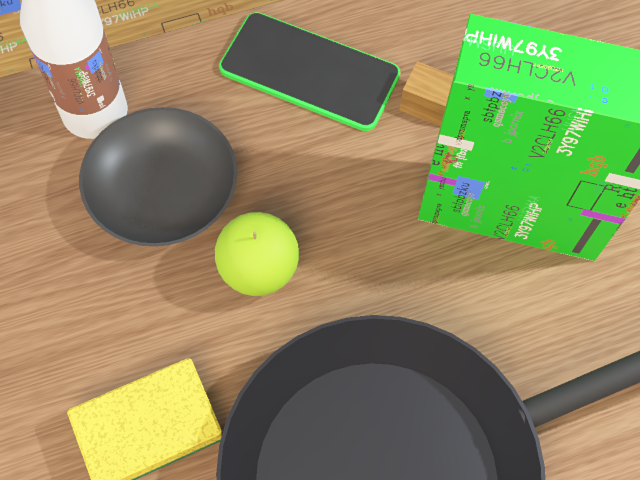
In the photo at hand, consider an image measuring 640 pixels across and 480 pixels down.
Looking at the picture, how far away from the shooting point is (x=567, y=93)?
0.619m

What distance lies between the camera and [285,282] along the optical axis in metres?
0.758

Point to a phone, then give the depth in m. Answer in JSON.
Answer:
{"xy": [310, 71], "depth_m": 0.868}

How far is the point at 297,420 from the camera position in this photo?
2.423ft

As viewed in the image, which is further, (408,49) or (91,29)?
(408,49)

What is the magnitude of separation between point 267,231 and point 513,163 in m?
0.197

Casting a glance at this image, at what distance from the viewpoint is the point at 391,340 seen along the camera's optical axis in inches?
29.26

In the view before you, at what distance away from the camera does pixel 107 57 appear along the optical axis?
772 mm

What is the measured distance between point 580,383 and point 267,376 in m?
0.237

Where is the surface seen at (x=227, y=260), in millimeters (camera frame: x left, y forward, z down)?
(73, 741, 16)

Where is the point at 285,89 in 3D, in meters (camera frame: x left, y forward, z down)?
(0.032, 0.860, -0.138)

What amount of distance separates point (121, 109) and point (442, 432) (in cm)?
39.6

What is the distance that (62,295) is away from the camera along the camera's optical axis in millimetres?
782

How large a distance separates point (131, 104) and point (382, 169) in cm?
23.8

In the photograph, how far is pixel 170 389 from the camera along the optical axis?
72.6 cm

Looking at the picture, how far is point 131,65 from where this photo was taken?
2.878ft

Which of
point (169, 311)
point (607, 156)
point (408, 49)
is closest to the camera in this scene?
point (607, 156)

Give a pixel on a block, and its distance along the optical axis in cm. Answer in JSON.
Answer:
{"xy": [426, 93], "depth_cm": 83.0}

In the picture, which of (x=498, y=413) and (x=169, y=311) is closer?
(x=498, y=413)
